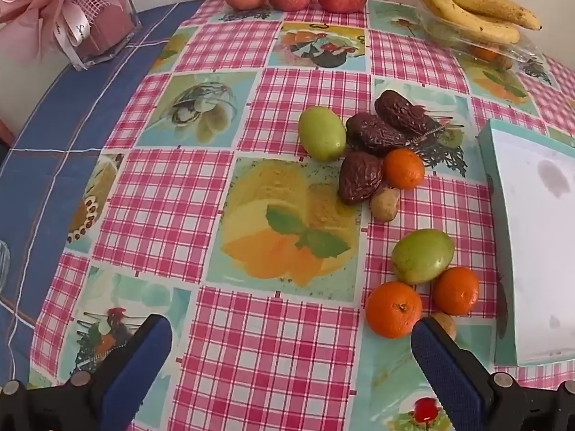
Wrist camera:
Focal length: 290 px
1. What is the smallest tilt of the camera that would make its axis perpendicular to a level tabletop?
24°
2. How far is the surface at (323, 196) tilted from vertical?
90°
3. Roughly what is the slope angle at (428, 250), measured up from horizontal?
3°
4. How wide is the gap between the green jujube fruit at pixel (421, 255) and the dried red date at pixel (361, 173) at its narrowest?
4.3 centimetres
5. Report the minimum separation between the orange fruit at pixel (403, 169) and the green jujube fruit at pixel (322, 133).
3.3 centimetres
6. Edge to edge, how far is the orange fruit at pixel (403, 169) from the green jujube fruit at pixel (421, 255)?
4.1 centimetres
